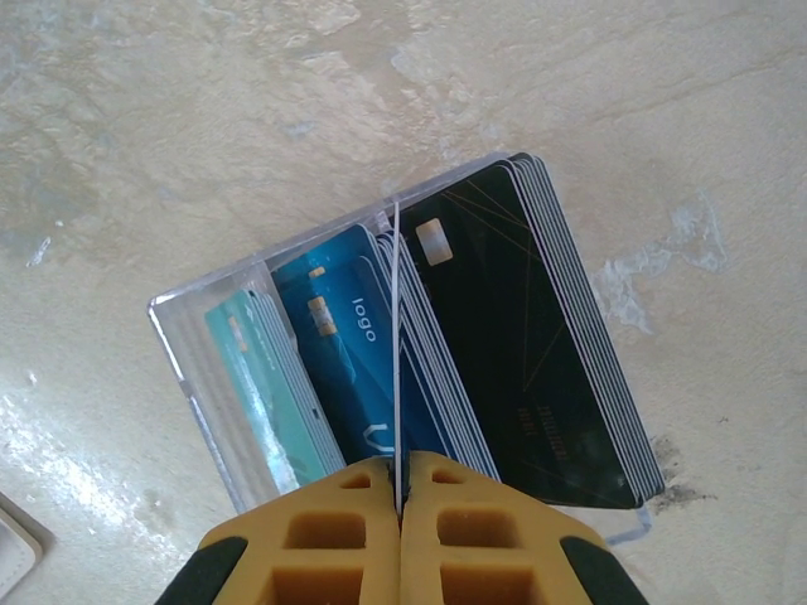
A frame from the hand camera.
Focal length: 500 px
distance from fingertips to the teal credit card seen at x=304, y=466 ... 5.5 cm
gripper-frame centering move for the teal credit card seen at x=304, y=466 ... left: 2.8 cm; down: 3.2 cm
